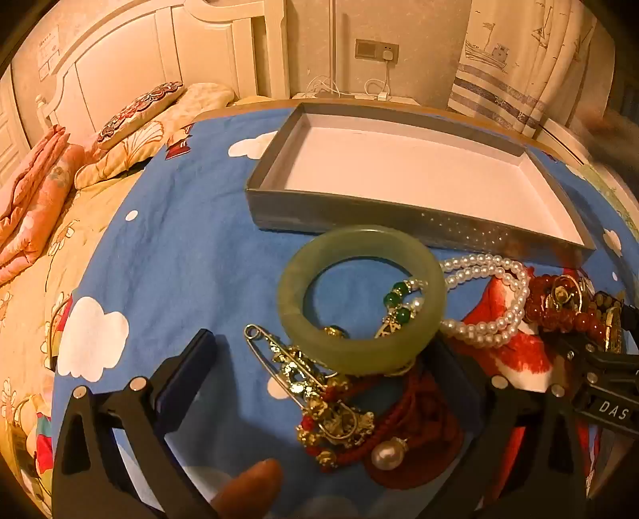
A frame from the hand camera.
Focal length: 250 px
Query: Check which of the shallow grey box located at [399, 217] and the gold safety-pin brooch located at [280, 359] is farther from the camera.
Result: Looks like the shallow grey box.
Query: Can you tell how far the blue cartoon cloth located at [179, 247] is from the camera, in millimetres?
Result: 146 millimetres.
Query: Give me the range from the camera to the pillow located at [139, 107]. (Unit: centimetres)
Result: I'd say 49.8 centimetres.
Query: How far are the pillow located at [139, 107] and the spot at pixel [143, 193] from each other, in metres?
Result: approx 0.655 metres
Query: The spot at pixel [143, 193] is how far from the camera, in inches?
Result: About 7.1 inches from the camera.
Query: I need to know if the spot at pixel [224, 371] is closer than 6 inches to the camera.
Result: yes
